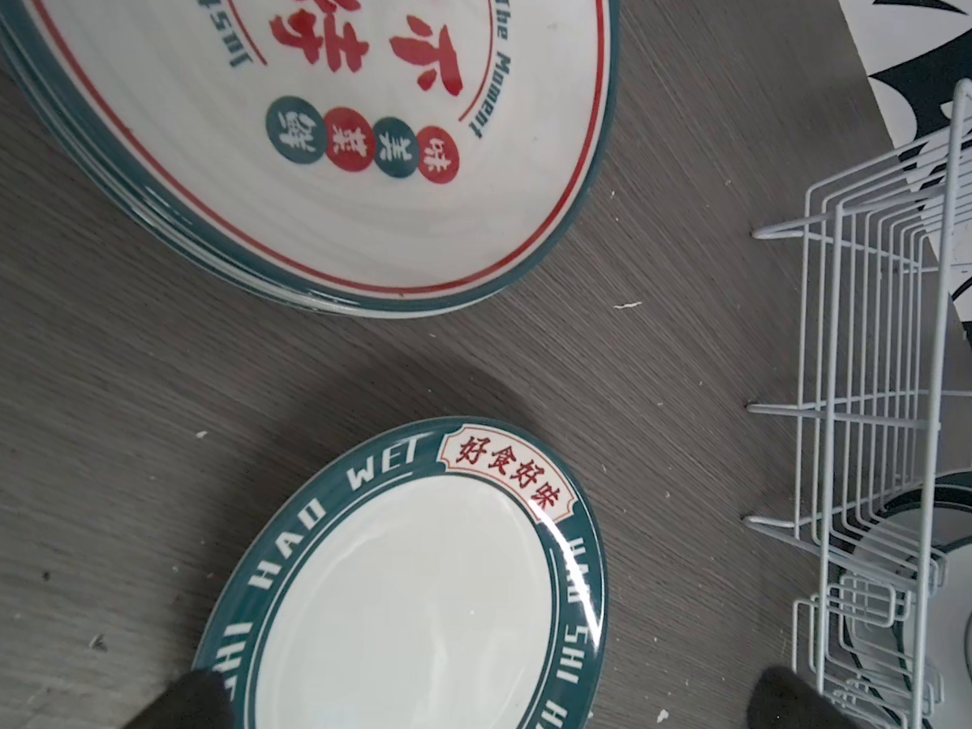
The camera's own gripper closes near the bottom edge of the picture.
To aim the TCP right at the lettered plate seen at (x=316, y=95), is that up or down in the image?
[1] down
[2] up
Answer: [2]
What's the camera depth reading for the lettered plate seen at (x=316, y=95)?
[1] 33 cm
[2] 65 cm
[3] 16 cm
Answer: [3]
Ignoring left-right and up-down, how far ahead of the fingers along the tool axis is the green plate seen at (x=408, y=651)?
[1] 34 cm
[2] 13 cm
[3] 21 cm
[4] 8 cm
Answer: [4]
The gripper needs to line up with the lettered plate seen at (x=316, y=95); what side-to-side move does that take?
[1] 5 cm left
[2] 5 cm right
Answer: [1]
Gripper aimed at the green plate seen at (x=408, y=651), within 4 cm?
[1] No
[2] Yes
Answer: [1]
